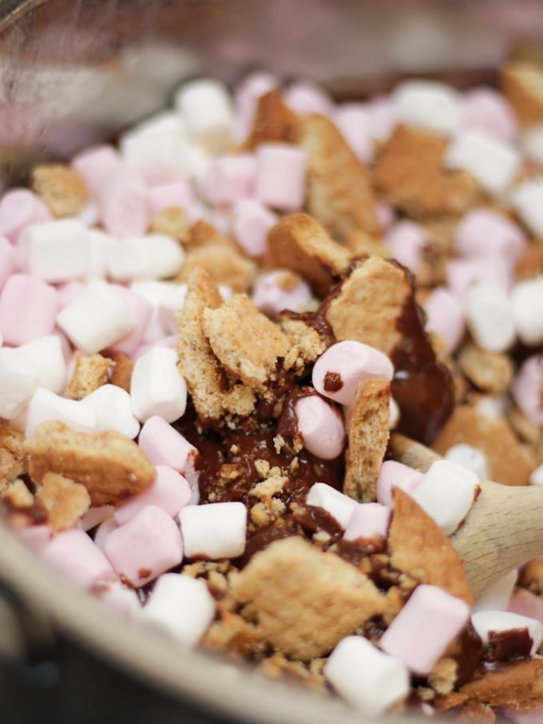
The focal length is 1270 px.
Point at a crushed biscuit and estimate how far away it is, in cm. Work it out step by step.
Pixel: (305, 597)
Opposite edges: (238, 576), (377, 613)
Apparent size = √((377 - 238)² + (613 - 576)²) = 144 px
True size ≈ 2.5 cm
Distance from the camera = focal length · true size / apparent size = 1270 · 2.5 / 144 = 22.0 cm
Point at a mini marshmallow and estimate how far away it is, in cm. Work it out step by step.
Pixel: (425, 627)
Opposite edges: (399, 658), (452, 595)
Apparent size = √((452 - 399)² + (658 - 595)²) = 82 px
True size ≈ 1.4 cm
Distance from the camera = focal length · true size / apparent size = 1270 · 1.4 / 82 = 21.7 cm
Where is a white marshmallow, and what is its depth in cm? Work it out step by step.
Pixel: (366, 675)
Opposite edges: (331, 652), (402, 698)
Apparent size = √((402 - 331)² + (698 - 652)²) = 85 px
True size ≈ 1.4 cm
Distance from the camera = focal length · true size / apparent size = 1270 · 1.4 / 85 = 20.9 cm
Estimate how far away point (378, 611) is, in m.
0.227
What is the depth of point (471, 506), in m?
0.256
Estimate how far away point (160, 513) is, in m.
0.235
